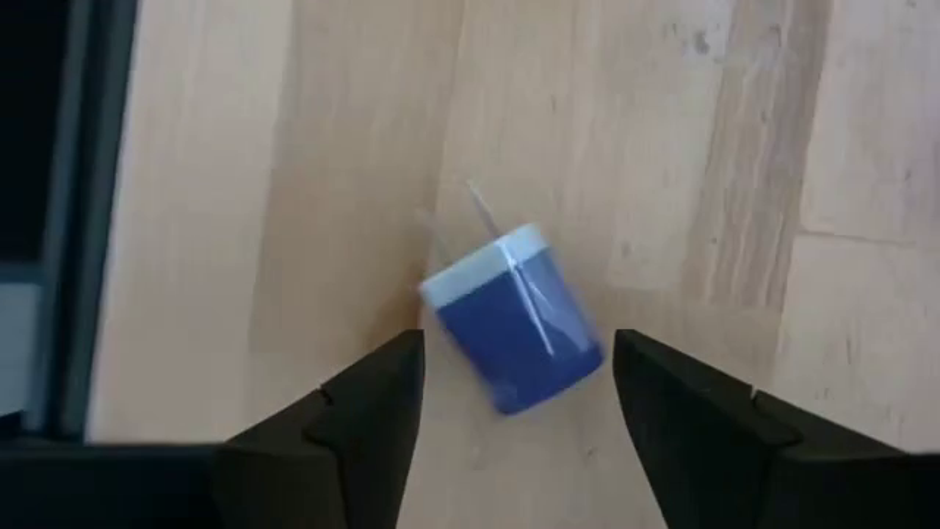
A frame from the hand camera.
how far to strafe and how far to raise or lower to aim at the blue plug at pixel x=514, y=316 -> Left 0.2 centimeters, then up 1.3 centimeters.
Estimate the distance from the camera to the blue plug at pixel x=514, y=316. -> 9.6 centimeters.
